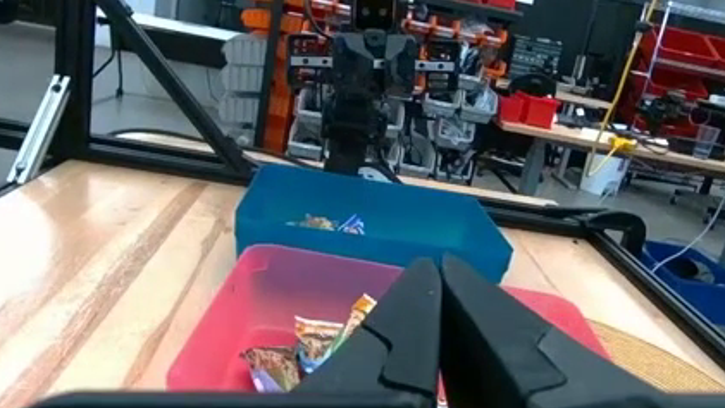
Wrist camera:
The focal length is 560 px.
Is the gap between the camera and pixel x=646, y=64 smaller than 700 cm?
yes
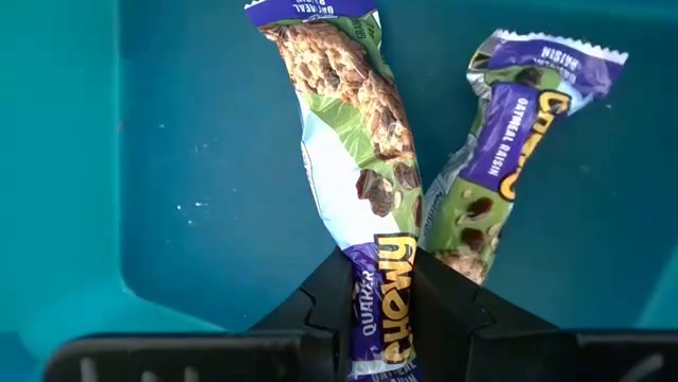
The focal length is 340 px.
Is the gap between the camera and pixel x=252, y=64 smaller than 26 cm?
yes
